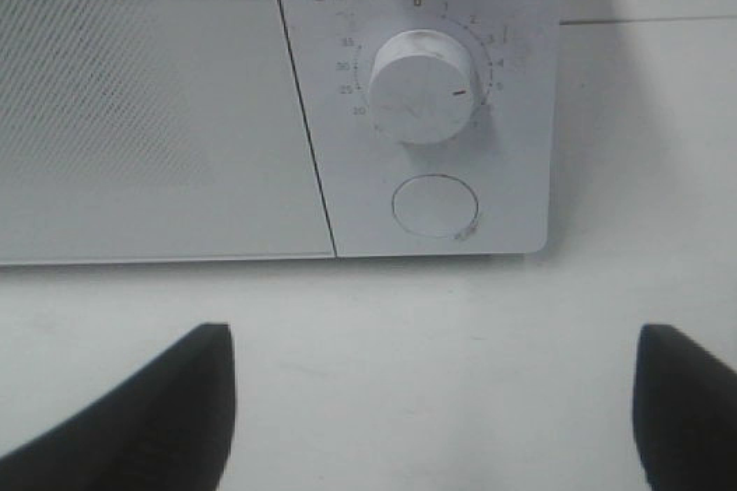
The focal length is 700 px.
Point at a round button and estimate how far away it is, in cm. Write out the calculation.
Location: (437, 206)
Edges: (392, 207), (477, 207)
Apparent size = 477 − 392 = 85 px
True size ≈ 3.5 cm
Depth = focal length × true size / apparent size = 700 × 3.5 / 85 = 28.8 cm
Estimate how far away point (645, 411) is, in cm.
11.6
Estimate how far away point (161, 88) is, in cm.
25.8
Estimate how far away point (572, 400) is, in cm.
26.7
